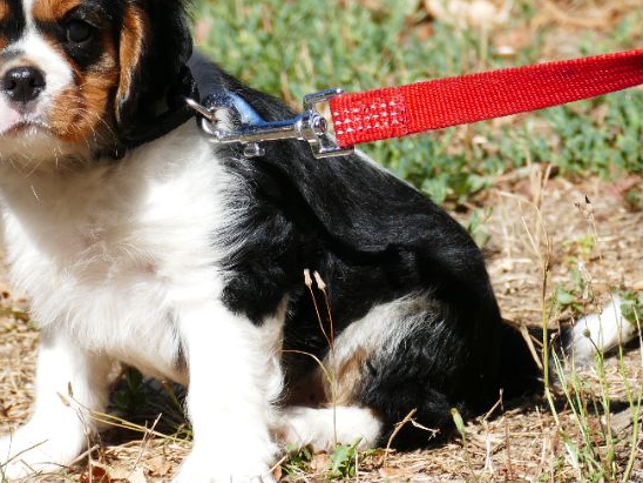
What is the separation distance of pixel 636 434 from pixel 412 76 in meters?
2.81

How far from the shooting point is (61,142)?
332 centimetres

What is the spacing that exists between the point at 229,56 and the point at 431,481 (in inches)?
116

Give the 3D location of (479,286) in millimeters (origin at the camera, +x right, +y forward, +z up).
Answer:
(463, 3983, -131)

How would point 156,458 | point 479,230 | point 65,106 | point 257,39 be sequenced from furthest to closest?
point 257,39, point 479,230, point 156,458, point 65,106

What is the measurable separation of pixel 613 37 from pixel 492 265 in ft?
5.80

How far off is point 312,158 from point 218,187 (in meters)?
0.43

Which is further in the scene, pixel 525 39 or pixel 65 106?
pixel 525 39

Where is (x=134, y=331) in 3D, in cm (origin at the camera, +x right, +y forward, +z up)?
(-52, 368, -25)

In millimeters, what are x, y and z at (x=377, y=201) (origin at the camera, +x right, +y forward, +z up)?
(165, 3994, 120)

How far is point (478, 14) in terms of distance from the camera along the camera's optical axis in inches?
260

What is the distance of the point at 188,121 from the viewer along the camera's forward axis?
11.8 ft

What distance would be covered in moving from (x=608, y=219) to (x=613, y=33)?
1.52m

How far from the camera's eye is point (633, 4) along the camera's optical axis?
6724mm

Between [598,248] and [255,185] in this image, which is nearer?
[255,185]

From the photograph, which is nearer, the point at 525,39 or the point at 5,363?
the point at 5,363

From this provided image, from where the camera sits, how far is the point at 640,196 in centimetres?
520

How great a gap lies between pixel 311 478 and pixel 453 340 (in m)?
0.58

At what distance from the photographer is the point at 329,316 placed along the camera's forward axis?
12.2ft

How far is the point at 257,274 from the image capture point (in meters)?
3.57

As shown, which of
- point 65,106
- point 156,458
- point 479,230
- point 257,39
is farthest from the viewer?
point 257,39

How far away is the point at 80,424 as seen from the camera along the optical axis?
3949mm

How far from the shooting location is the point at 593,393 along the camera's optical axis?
13.2ft
